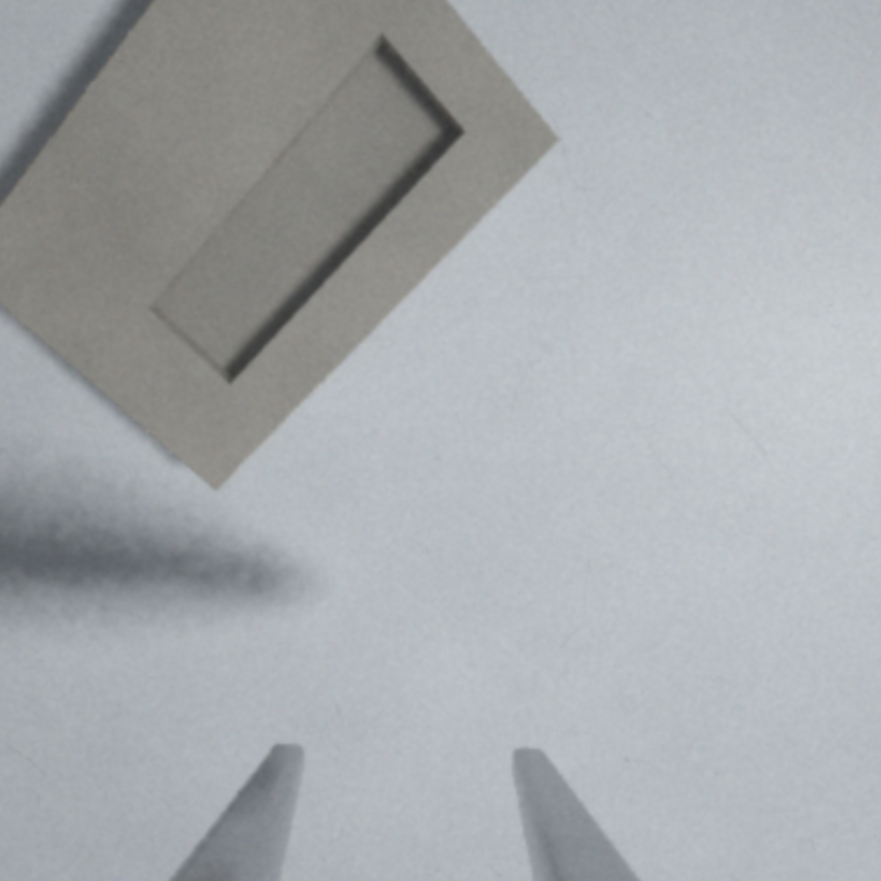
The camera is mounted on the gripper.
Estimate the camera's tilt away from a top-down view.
About 16 degrees

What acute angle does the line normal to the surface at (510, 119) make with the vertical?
About 0 degrees

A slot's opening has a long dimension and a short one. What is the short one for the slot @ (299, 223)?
About 1 inch

